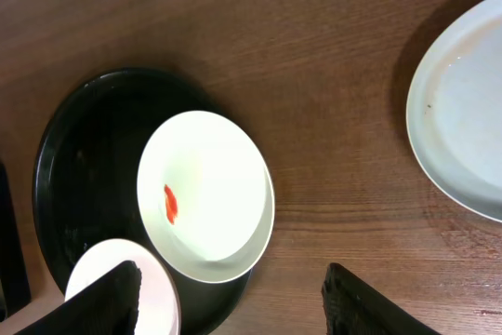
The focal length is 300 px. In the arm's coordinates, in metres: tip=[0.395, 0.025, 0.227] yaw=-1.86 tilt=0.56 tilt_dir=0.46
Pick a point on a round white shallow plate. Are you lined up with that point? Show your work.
Round white shallow plate: at (468, 96)
Going straight down, the gripper lands at: (320, 194)
Gap right in the picture ≈ 0.123 m
Gap up in the picture ≈ 0.090 m
Picture right, in the arm's axes = (cos(yaw), sin(yaw)) = (cos(-1.86), sin(-1.86)) = (-0.285, -0.958)
Picture up, in the arm's axes = (-sin(yaw), cos(yaw)) = (0.958, -0.285)
Move = gap right · picture right + gap up · picture up = 0.123 · (-0.285, -0.958) + 0.090 · (0.958, -0.285) = (0.051, -0.143) m
Target = tip + move = (0.395, 0.025) + (0.051, -0.143) = (0.446, -0.118) m
Length of the move = √(0.051² + (-0.143)²) = 0.152 m
Lined up (within 0.02 m)? 0.152 ≥ 0.02, so no
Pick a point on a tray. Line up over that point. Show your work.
Tray: at (107, 119)
Going straight down, the gripper lands at: (320, 194)
Gap right in the picture ≈ -0.287 m
Gap up in the picture ≈ 0.090 m
Picture right, in the arm's axes = (cos(yaw), sin(yaw)) = (cos(-1.86), sin(-1.86)) = (-0.285, -0.958)
Picture up, in the arm's axes = (-sin(yaw), cos(yaw)) = (0.958, -0.285)
Move = gap right · picture right + gap up · picture up = -0.287 · (-0.285, -0.958) + 0.090 · (0.958, -0.285) = (0.168, 0.249) m
Target = tip + move = (0.395, 0.025) + (0.168, 0.249) = (0.563, 0.274) m
Length of the move = √(0.168² + 0.249²) = 0.300 m
Lined up to begin with (within 0.02 m)? 0.300 ≥ 0.02, so no
